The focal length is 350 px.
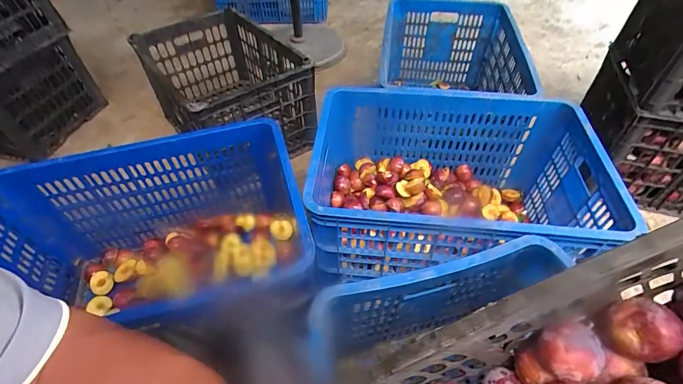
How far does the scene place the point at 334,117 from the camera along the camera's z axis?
84.0cm

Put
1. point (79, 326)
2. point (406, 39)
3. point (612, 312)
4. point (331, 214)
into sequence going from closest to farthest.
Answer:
1. point (79, 326)
2. point (612, 312)
3. point (331, 214)
4. point (406, 39)

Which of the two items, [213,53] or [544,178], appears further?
[213,53]

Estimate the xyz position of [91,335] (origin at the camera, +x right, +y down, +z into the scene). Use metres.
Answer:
(-0.176, 0.101, 0.249)

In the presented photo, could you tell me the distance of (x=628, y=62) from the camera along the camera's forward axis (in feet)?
3.077

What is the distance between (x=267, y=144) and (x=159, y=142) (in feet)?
0.664

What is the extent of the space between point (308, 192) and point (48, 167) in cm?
46.5

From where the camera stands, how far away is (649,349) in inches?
12.15

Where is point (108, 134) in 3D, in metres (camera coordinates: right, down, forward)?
(-0.736, -0.182, 1.121)

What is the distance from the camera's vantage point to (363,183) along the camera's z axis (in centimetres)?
90.9

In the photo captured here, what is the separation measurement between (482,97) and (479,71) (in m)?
0.687

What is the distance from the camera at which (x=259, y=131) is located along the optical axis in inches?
27.76

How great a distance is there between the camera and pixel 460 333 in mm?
303

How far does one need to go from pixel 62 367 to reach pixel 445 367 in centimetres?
33.4

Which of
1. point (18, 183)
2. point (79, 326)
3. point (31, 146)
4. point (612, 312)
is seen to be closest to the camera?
point (79, 326)

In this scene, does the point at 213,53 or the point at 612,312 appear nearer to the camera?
the point at 612,312

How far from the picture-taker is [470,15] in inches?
48.52

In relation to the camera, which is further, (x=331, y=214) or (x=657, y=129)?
(x=657, y=129)

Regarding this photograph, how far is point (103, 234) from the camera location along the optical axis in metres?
0.788

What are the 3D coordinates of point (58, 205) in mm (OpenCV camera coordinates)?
(-562, 27, 705)

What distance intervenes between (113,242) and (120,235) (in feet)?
0.105

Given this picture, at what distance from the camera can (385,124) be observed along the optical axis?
878mm

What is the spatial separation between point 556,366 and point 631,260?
12.1 cm
